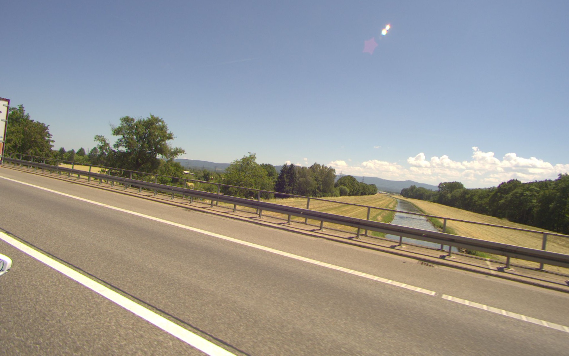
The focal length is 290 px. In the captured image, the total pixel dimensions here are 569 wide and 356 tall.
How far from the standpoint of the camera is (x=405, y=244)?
9387mm

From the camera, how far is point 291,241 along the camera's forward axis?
27.4ft

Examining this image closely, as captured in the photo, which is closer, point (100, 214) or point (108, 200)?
point (100, 214)

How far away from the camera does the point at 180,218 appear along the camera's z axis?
9885 mm

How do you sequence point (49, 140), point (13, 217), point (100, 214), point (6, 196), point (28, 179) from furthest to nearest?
1. point (49, 140)
2. point (28, 179)
3. point (6, 196)
4. point (100, 214)
5. point (13, 217)

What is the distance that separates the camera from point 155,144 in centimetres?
5690

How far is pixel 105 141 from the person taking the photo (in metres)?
57.3

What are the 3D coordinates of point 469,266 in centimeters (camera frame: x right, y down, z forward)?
(468, 197, 745)

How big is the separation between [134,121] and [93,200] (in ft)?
173

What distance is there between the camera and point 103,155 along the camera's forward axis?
5942cm

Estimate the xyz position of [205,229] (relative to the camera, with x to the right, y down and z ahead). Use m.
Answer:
(-2.31, 1.20, 8.45)

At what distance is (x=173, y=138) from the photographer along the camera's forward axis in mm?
59625

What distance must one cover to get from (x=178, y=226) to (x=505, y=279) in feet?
27.7

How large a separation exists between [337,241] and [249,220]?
3464 mm

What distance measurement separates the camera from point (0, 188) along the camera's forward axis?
1149 cm

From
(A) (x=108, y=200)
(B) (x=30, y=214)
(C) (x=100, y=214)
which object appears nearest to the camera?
(B) (x=30, y=214)

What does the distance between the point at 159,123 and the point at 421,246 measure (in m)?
60.2

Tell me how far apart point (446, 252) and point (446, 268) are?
1.60 metres

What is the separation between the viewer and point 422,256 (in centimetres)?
799

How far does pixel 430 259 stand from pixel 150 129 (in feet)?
205

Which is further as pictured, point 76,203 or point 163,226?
point 76,203

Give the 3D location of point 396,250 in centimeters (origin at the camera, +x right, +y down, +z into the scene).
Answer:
(318, 179, 837)

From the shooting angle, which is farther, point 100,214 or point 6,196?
point 6,196
